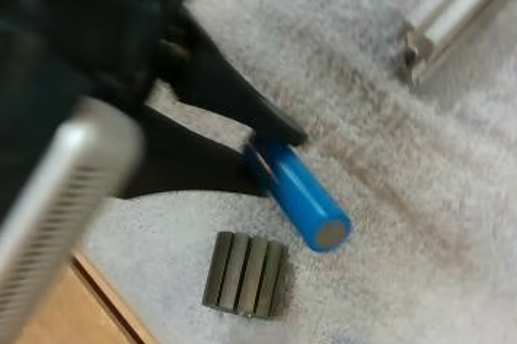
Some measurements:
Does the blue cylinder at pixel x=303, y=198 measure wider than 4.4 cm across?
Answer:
no
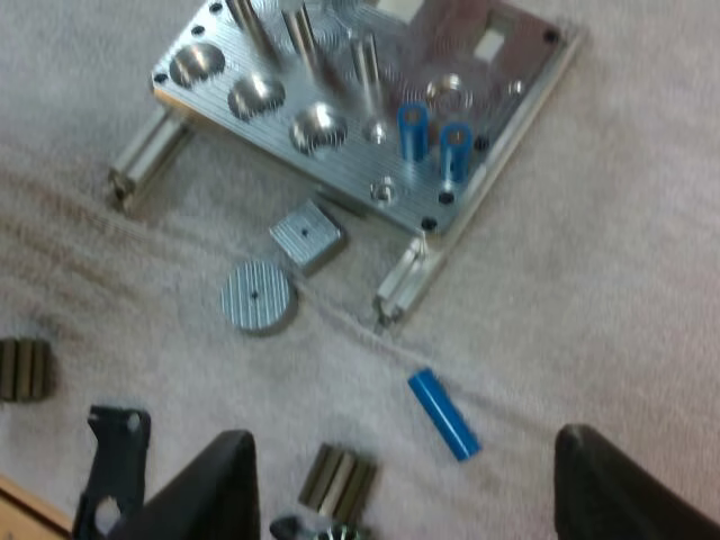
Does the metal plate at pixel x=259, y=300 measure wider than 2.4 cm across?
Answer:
yes
